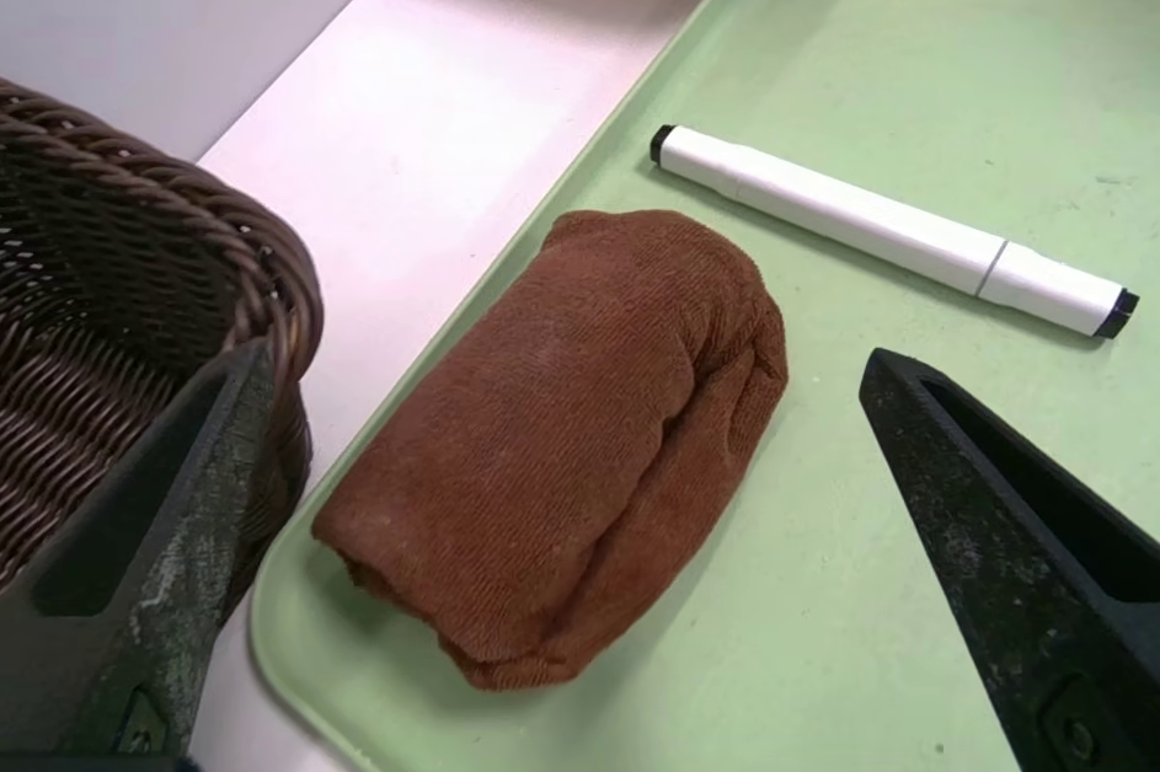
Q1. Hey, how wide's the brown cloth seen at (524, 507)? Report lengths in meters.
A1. 0.082

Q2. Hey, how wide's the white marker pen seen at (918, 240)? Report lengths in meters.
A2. 0.017

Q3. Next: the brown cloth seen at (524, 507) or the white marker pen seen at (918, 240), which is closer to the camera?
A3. brown cloth

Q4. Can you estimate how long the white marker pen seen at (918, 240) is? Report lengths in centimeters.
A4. 14.9

